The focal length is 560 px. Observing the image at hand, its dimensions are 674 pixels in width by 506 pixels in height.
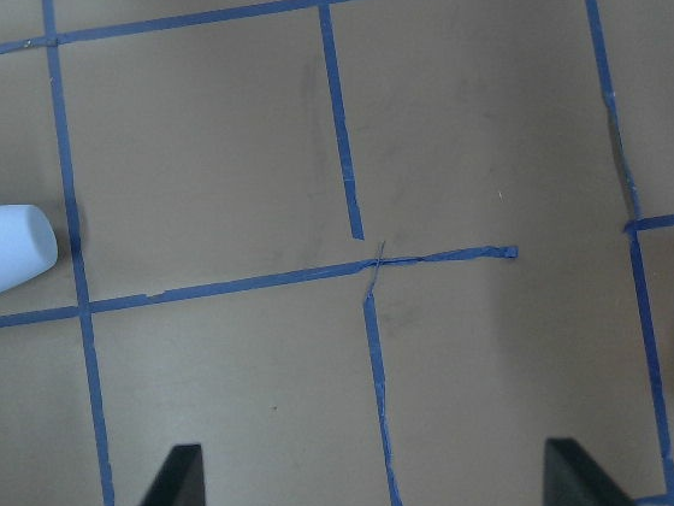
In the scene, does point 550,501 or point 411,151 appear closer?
point 550,501

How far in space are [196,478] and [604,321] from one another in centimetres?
44.3

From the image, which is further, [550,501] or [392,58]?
[392,58]

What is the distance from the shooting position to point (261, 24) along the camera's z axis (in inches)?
19.35

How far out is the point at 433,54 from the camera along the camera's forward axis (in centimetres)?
49.3

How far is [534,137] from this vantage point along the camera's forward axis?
0.49 m

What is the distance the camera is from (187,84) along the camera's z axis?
48.9cm

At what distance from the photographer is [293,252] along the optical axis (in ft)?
1.60

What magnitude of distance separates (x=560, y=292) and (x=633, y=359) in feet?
0.29

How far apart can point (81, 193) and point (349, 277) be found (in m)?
0.25

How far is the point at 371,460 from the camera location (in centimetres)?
48.4

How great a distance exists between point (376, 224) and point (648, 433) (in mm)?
299

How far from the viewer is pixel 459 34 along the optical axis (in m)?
0.49

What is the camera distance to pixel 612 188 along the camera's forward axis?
49.2 centimetres

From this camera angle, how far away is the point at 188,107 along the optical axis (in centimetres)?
48.9

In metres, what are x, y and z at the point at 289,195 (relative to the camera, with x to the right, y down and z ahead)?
(-0.042, -0.050, 0.489)

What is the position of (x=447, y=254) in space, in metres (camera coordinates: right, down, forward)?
(0.097, 0.002, 0.489)

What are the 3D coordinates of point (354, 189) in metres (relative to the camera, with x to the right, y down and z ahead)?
(0.015, -0.056, 0.489)

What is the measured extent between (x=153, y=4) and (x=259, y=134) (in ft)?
0.49

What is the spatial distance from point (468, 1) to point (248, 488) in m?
0.47

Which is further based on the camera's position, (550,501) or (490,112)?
(490,112)
